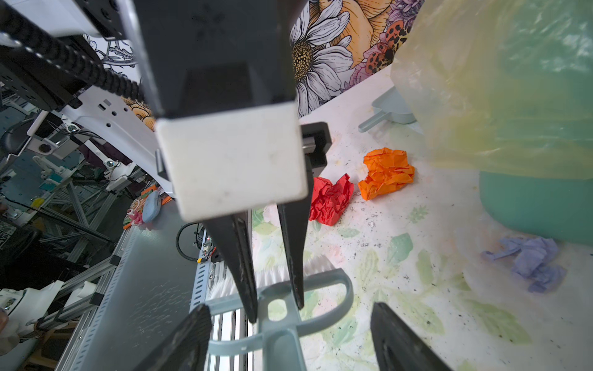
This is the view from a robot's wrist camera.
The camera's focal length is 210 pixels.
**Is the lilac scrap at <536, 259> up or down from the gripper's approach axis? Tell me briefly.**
Go down.

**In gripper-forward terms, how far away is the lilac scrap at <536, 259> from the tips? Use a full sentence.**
The approach-axis offset between the TCP and the lilac scrap at <536, 259> is 0.100 meters.

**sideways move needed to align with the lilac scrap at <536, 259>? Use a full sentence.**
Measured sideways from the fingers, the position of the lilac scrap at <536, 259> is 0.256 meters right.

